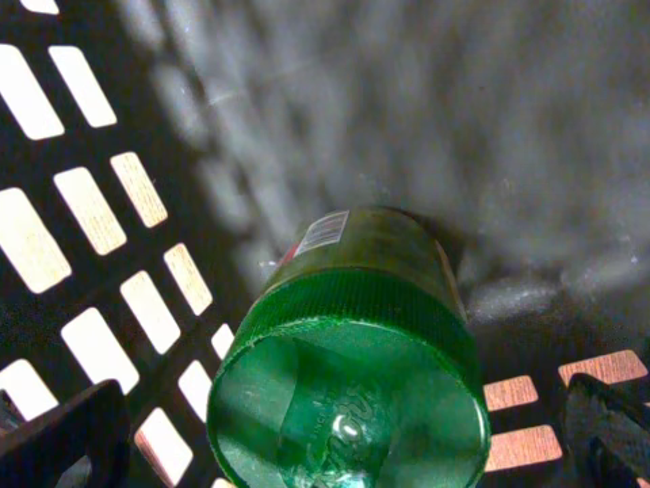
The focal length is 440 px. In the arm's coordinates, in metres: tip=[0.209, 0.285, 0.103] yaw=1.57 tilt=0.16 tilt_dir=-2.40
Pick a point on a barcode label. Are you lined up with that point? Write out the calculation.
Barcode label: pixel (324, 235)
Going straight down, the gripper lands at: (344, 395)
Gap right in the image ≈ -0.013 m
Gap up in the image ≈ 0.021 m
Image right, in the arm's axes = (cos(yaw), sin(yaw)) = (cos(1.57), sin(1.57)) = (0.001, 1.000)
Image up, in the arm's axes = (-sin(yaw), cos(yaw)) = (-1.000, 0.001)
Move = gap right · image right + gap up · image up = -0.013 · (0.001, 1.000) + 0.021 · (-1.000, 0.001) = (-0.021, -0.013) m
New position = tip + move = (0.209, 0.285) + (-0.021, -0.013) = (0.188, 0.272) m
Distance to move = √((-0.021)² + (-0.013)²) = 0.025 m
Lined up (within 0.02 m)? 0.025 ≥ 0.02, so no
